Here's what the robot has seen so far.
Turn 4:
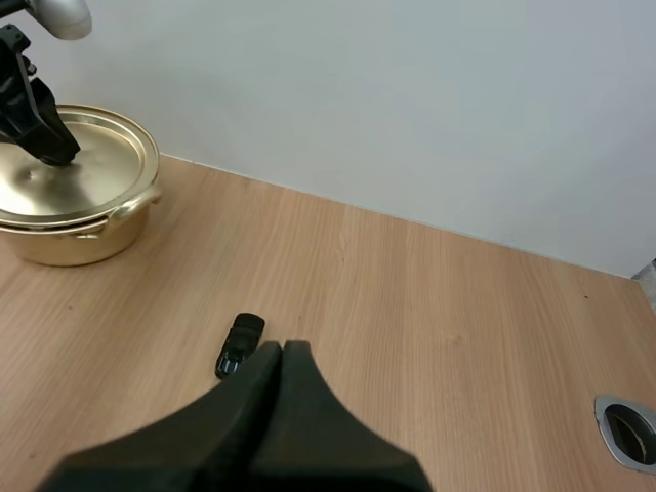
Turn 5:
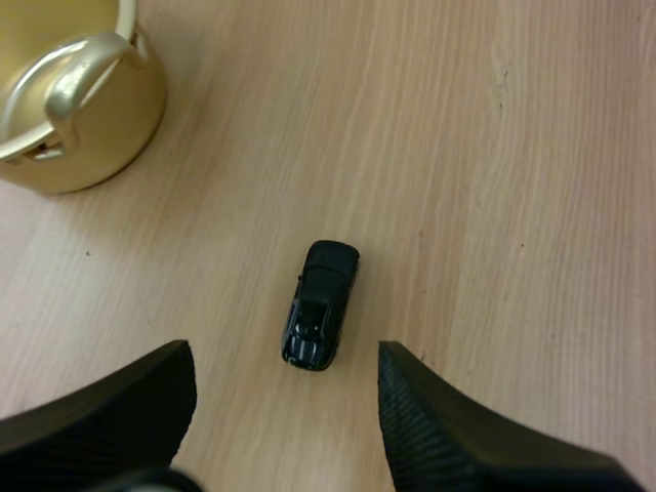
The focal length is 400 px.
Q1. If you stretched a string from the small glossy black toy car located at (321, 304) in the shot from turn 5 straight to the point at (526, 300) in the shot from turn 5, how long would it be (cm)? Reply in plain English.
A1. roughly 10 cm

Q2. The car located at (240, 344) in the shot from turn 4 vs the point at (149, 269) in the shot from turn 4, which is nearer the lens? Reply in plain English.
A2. That would be the car located at (240, 344) in the shot from turn 4.

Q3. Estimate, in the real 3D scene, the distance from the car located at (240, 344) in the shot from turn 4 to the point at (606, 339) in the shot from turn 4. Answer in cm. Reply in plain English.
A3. Best guess: 41 cm.

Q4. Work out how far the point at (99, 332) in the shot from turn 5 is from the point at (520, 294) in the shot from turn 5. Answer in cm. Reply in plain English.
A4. Estimated: 23 cm.

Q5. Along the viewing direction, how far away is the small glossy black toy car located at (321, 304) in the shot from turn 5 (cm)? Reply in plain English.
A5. Around 19 cm.

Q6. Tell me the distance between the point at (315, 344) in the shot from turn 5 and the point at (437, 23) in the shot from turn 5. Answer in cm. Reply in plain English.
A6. 22 cm or so.

